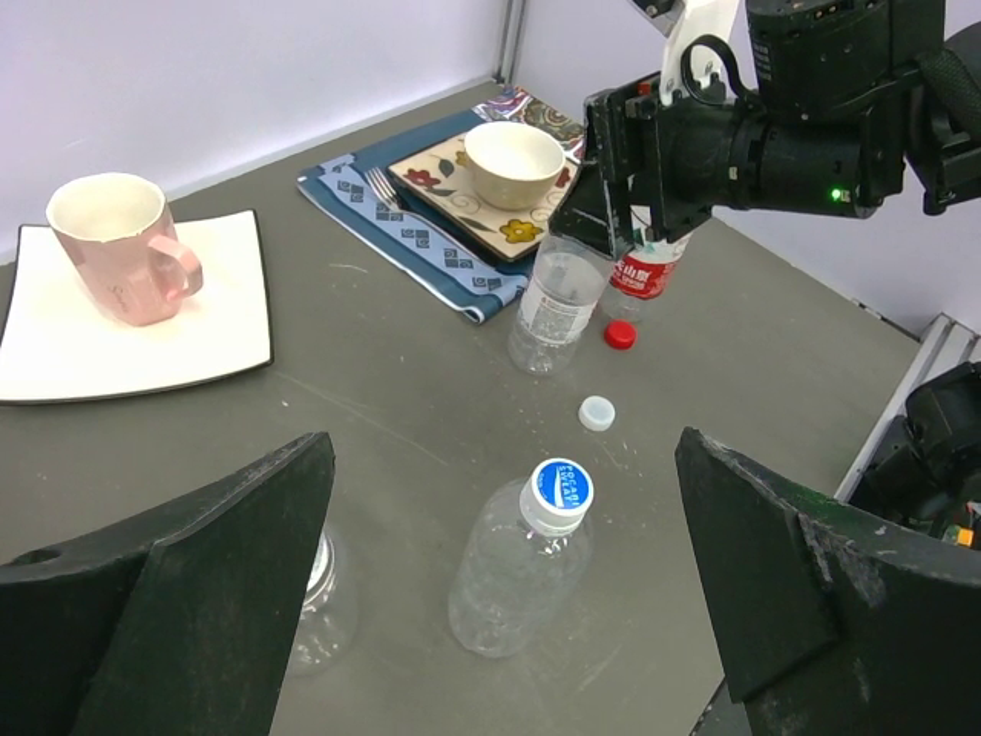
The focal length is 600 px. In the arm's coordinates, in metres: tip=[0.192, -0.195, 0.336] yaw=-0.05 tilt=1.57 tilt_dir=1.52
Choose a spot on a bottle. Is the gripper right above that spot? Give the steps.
Bottle: at (529, 548)
Going straight down, the gripper lands at: (435, 708)
Error right in the image ≈ 0.035 m
Error up in the image ≈ 0.041 m
Image right, in the arm's axes = (cos(yaw), sin(yaw)) = (cos(-0.05), sin(-0.05)) = (0.999, -0.050)
Image up, in the arm's axes = (-sin(yaw), cos(yaw)) = (0.050, 0.999)
Move = error right × image right + error up × image up = 0.035 × (0.999, -0.050) + 0.041 × (0.050, 0.999) = (0.037, 0.039) m
Goal = tip + move = (0.192, -0.195) + (0.037, 0.039) = (0.229, -0.156) m
Distance to move = √(0.037² + 0.039²) = 0.054 m
Lined up (within 0.02 m)? 0.054 ≥ 0.02, so no
